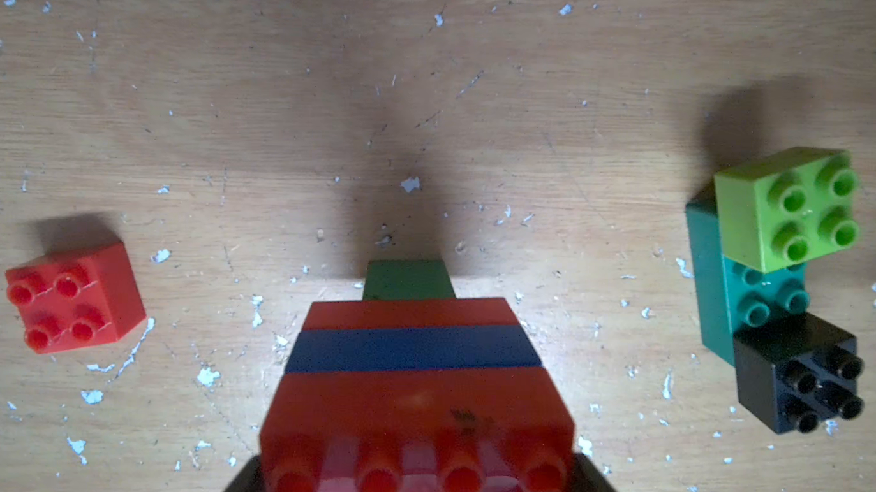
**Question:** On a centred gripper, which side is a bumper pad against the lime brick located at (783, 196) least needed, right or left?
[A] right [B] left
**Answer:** B

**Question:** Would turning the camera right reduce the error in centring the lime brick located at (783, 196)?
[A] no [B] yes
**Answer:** B

